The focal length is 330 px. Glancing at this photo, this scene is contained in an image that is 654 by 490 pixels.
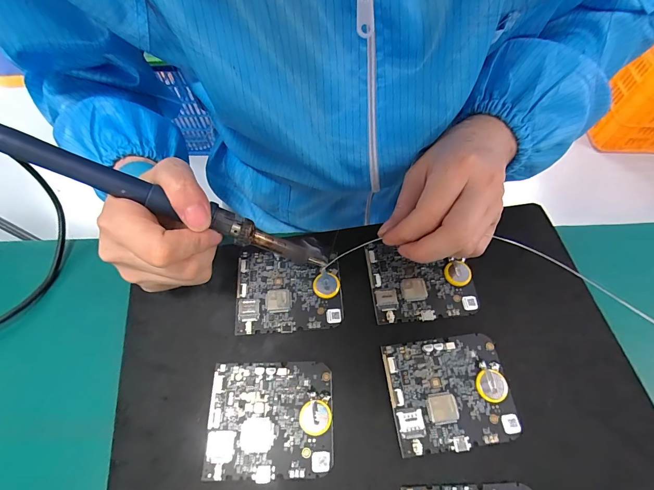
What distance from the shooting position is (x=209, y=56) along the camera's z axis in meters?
0.280

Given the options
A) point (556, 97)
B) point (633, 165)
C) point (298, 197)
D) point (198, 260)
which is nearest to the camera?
point (198, 260)

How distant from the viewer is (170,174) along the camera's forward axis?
19.2cm

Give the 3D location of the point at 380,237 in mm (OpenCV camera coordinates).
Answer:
(40, -5, 244)

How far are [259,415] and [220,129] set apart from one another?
27.2 centimetres

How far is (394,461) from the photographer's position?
19.9cm

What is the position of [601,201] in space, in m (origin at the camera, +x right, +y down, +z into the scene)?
(1.250, -0.201, 1.500)

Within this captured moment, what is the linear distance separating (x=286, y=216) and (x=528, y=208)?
0.250 meters

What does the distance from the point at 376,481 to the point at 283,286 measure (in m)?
0.137

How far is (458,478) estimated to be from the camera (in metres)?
0.195

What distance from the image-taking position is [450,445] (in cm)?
20.3

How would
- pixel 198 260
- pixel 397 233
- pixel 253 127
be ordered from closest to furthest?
pixel 198 260, pixel 397 233, pixel 253 127

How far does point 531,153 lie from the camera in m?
0.260

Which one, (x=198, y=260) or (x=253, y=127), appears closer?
(x=198, y=260)

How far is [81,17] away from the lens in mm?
245

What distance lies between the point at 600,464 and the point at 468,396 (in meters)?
0.083

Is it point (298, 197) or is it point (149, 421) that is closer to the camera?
point (149, 421)

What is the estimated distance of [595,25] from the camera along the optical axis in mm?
265

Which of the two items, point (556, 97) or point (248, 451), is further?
point (556, 97)

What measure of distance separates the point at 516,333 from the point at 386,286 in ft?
0.325

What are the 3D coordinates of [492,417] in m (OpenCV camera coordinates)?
(0.106, 0.111, 0.211)

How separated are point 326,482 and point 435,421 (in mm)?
76

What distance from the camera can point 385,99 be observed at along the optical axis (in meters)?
0.241
